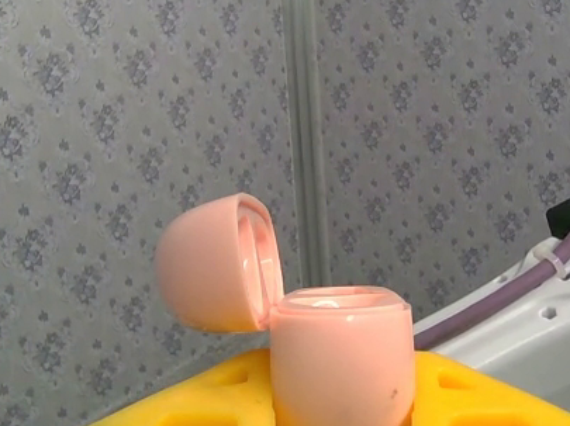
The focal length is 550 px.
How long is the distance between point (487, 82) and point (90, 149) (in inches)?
21.46

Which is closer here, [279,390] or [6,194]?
[279,390]

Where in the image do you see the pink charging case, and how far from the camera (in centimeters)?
[342,405], 7.0 centimeters

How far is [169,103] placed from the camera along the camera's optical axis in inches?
30.70

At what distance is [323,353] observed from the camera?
7.0cm

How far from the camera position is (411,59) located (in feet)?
2.726

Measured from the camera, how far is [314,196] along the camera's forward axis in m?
1.008

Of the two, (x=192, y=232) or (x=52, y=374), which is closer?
(x=192, y=232)

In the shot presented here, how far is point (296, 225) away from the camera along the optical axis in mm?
1024

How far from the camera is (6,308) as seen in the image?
2.137ft

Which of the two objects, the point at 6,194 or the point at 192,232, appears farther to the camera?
the point at 6,194

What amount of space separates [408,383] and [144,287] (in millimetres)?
749

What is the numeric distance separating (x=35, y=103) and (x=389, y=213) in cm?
55.6

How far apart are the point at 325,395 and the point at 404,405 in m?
0.011

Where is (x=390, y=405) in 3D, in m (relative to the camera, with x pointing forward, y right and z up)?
(0.070, 0.013, -0.024)

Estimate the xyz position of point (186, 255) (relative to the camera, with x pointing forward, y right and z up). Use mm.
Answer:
(83, -14, -6)

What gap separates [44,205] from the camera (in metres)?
0.667

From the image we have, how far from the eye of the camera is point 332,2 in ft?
2.939
